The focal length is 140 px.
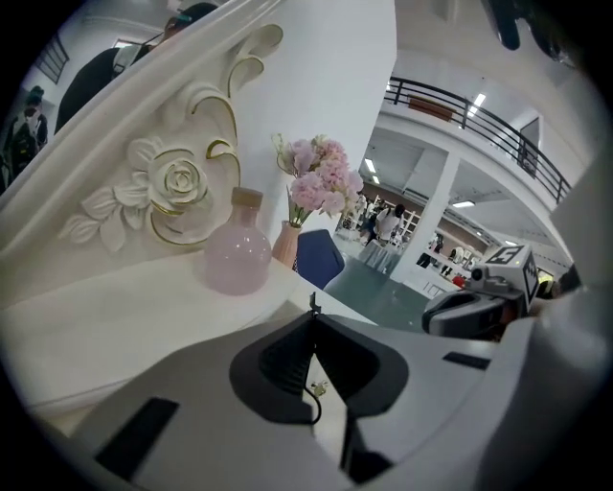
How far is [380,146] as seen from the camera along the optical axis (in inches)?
109.43

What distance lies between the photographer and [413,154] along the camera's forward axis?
2.40m

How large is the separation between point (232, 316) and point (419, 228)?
8.769 feet

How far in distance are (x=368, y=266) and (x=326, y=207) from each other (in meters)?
2.81

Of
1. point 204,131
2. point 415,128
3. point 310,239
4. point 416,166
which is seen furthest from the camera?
point 416,166

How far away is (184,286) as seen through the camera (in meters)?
0.12

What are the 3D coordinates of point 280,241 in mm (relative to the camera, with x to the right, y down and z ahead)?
(-62, -7, 301)

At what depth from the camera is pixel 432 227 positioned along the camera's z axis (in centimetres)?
190.0

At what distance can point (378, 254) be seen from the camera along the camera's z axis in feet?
8.27

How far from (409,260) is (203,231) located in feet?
9.21

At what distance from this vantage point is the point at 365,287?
1950mm

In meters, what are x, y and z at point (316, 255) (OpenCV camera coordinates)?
(0.029, 0.045, 0.591)

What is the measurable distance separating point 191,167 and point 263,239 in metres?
0.11

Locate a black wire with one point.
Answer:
(319,409)

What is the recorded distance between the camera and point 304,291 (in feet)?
1.07

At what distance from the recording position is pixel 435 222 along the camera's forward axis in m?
1.86

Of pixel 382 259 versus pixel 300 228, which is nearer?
pixel 300 228

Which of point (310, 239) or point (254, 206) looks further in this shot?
point (310, 239)
